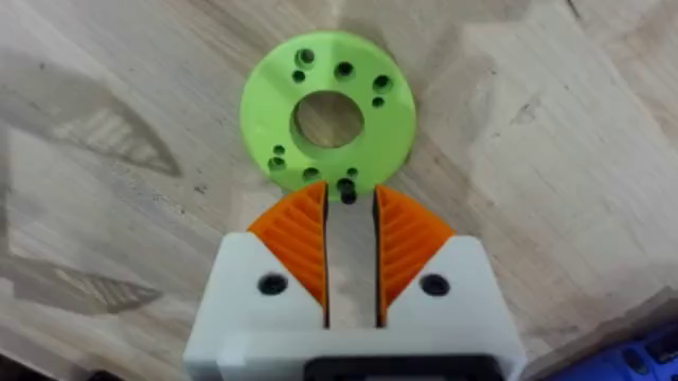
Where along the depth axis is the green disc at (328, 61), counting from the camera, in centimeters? 17.8 centimeters.
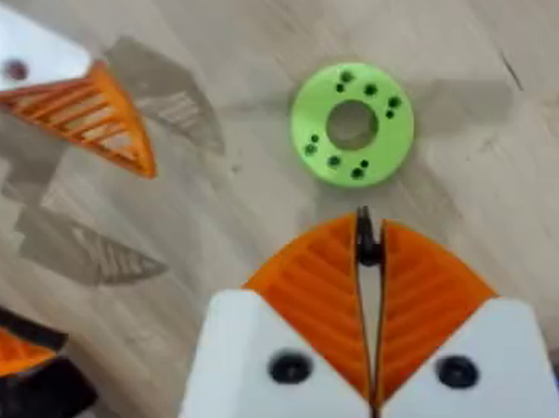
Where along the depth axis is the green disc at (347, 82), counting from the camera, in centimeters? 41.9 centimeters.
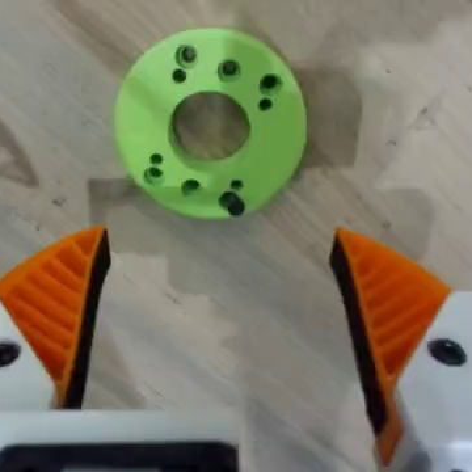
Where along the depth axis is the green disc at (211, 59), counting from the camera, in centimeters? 20.6 centimeters.
